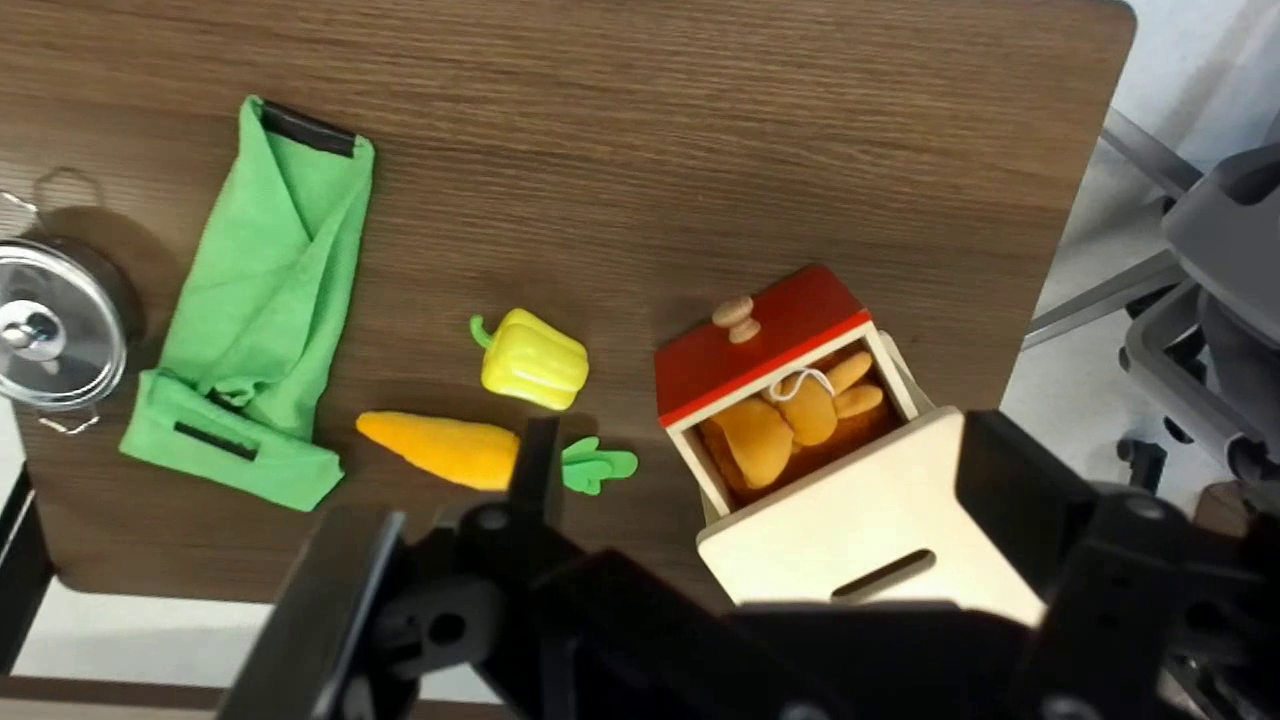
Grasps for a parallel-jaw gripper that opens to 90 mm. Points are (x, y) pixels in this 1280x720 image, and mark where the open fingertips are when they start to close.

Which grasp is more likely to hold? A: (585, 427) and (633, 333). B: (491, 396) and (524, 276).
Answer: B

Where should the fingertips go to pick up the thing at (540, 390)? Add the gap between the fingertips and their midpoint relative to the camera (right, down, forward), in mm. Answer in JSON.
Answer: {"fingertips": [[510, 402], [561, 294]], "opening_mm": 81, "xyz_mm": [-65, -8, 454]}

